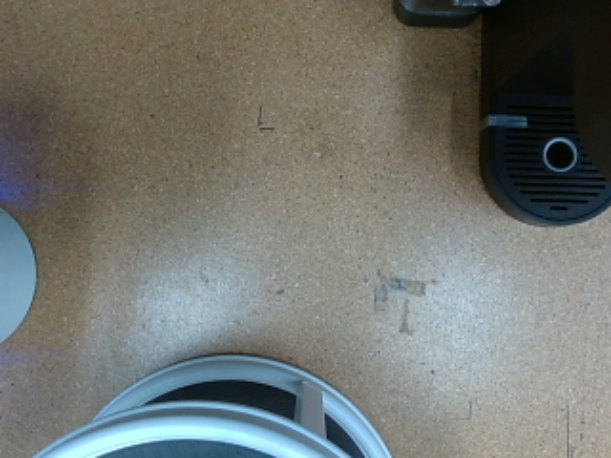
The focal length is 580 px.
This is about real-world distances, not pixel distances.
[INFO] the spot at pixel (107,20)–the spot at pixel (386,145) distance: 27.4 centimeters
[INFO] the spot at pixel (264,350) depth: 51.5 centimeters
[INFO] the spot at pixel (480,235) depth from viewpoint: 51.6 centimeters
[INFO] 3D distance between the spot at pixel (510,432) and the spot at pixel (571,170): 22.9 centimeters
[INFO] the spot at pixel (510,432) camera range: 50.9 centimeters
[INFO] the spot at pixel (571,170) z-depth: 48.9 centimeters
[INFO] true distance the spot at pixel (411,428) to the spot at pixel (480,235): 17.9 centimeters
